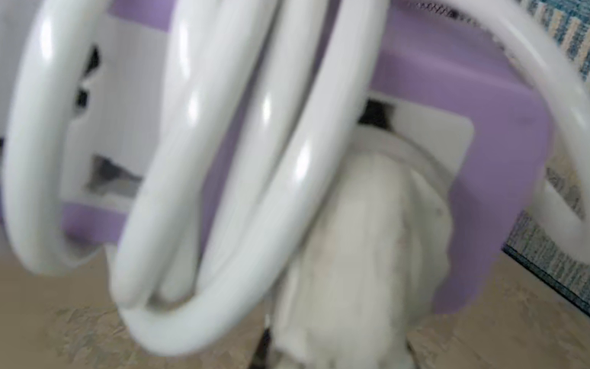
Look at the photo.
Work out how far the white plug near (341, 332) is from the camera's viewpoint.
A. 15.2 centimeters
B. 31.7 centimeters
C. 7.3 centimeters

C

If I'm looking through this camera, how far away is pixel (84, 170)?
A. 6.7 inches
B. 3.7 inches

B

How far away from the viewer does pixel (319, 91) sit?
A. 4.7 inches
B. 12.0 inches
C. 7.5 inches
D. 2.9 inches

D

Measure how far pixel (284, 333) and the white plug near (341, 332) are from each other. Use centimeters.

0.8 centimeters.

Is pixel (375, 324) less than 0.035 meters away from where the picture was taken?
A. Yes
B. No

B

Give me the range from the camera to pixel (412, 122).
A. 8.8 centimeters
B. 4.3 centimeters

A

